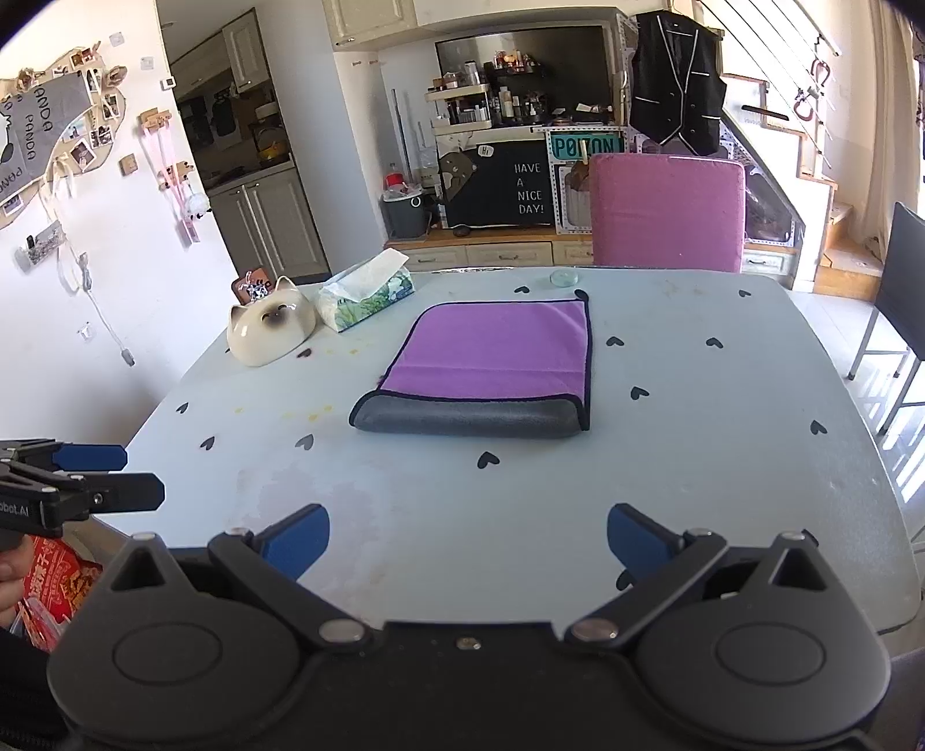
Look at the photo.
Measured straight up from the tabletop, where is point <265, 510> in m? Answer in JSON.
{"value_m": 0.000}
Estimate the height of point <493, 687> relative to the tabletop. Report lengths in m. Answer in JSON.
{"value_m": 0.323}
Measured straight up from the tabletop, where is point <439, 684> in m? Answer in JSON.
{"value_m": 0.324}
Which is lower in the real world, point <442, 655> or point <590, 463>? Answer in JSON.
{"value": "point <590, 463>"}
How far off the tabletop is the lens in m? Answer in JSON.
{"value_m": 0.382}
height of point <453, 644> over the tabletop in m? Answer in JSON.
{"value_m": 0.321}
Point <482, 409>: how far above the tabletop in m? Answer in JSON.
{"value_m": 0.022}
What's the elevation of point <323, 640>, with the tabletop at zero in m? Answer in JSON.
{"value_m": 0.324}
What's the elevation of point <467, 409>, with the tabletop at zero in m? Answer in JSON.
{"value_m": 0.022}
